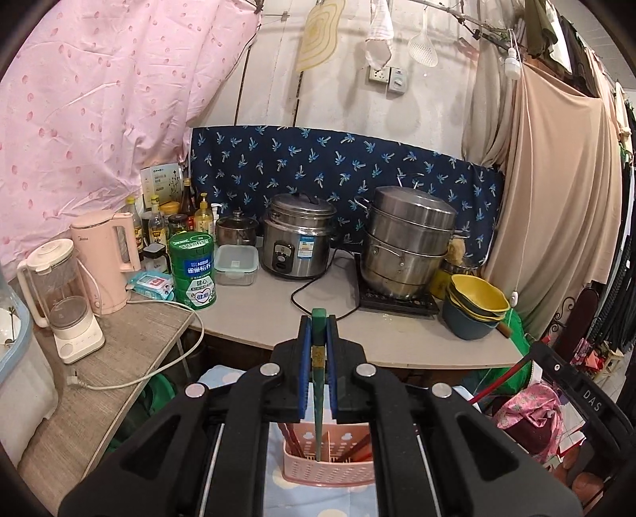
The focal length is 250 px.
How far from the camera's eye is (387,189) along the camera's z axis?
0.706m

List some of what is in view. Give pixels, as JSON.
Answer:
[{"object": "perforated pink plastic basket", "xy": [329, 469]}]

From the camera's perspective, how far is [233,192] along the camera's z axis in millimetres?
1059

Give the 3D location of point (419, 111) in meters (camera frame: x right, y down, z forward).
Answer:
(0.467, -0.677, 0.917)

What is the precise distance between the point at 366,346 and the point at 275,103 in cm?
105.0

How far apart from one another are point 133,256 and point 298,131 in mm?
757

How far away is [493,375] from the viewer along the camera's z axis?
712 mm

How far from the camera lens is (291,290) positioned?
2.594 ft

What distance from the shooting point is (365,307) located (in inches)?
30.12

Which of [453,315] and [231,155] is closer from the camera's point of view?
[453,315]

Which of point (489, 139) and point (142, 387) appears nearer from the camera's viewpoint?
point (142, 387)

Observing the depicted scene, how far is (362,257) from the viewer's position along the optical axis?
2.681 ft

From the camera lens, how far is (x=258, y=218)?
1.087m

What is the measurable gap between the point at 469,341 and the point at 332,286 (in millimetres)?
518

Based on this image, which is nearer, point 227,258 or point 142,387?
point 142,387

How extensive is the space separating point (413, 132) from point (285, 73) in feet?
2.143

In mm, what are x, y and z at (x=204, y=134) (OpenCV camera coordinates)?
(-520, -564, 923)

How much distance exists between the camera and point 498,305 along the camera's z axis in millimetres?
659
